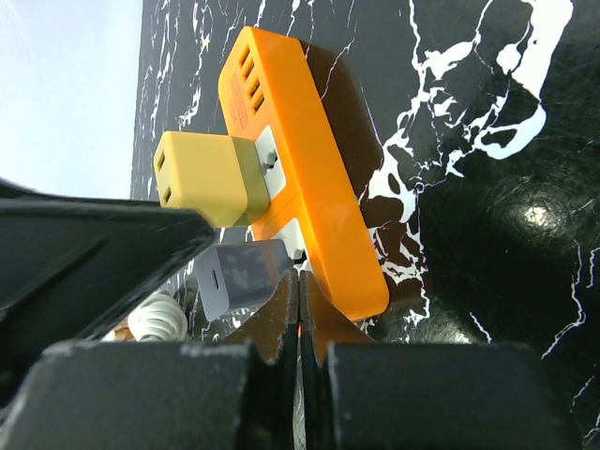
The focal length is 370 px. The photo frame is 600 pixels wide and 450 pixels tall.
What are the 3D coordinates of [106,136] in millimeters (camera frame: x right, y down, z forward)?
(-314, -147, 578)

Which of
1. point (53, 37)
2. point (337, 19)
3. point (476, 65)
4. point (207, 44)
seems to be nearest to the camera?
point (476, 65)

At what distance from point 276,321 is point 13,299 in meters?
0.078

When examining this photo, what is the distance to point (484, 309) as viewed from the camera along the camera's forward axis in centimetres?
12.5

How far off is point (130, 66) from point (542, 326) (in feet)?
2.008

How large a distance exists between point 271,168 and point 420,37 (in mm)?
84

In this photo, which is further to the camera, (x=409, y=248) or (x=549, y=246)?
(x=409, y=248)

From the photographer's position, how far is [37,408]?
3.1cm

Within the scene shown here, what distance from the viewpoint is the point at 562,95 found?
0.104m

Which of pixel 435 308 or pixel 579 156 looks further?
pixel 435 308

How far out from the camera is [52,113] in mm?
530

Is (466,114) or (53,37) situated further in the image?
(53,37)

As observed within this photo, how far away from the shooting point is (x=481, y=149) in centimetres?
12.3

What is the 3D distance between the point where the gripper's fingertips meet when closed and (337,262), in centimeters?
1.6

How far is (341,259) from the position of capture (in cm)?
15.2

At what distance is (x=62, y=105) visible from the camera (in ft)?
1.739

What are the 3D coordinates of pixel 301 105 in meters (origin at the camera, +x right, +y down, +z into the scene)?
(-0.001, -0.060, 0.179)

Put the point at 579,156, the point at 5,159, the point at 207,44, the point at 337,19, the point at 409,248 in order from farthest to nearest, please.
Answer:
the point at 5,159 → the point at 207,44 → the point at 337,19 → the point at 409,248 → the point at 579,156

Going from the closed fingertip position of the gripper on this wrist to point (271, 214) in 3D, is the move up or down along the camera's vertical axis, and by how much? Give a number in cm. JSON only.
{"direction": "up", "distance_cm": 2.6}

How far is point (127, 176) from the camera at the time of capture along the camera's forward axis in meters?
0.617

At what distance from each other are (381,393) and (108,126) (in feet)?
2.127

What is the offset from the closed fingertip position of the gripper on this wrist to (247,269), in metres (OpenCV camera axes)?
(-0.022, -0.003, 0.003)

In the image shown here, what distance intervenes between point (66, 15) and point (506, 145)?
589 mm

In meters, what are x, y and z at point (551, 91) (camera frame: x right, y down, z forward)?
(0.072, -0.040, 0.106)

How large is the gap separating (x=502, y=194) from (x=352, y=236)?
0.061 metres

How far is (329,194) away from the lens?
0.536 feet

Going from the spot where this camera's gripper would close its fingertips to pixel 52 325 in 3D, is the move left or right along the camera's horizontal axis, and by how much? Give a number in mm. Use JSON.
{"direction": "left", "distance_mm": 75}
